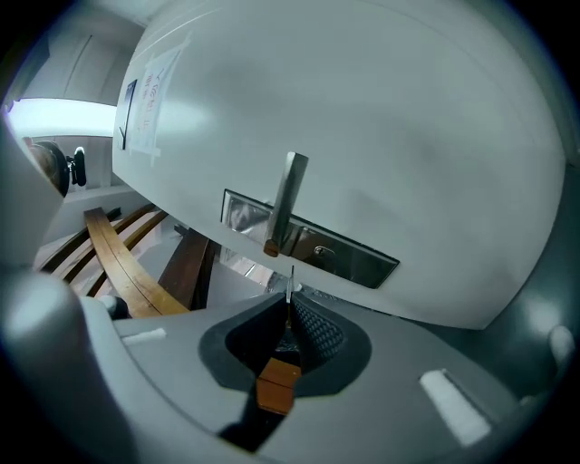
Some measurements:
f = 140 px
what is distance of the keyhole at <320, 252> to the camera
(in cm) 22.6
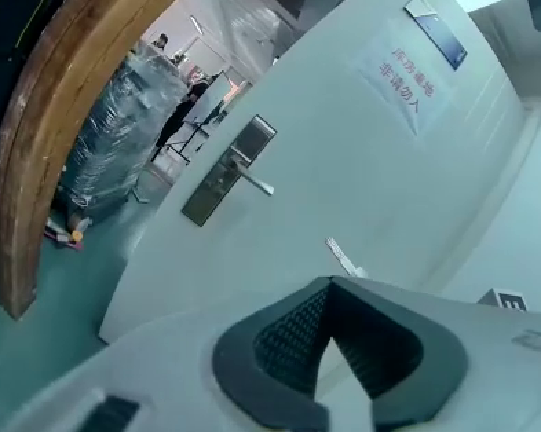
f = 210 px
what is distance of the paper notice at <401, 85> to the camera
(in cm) 43.6
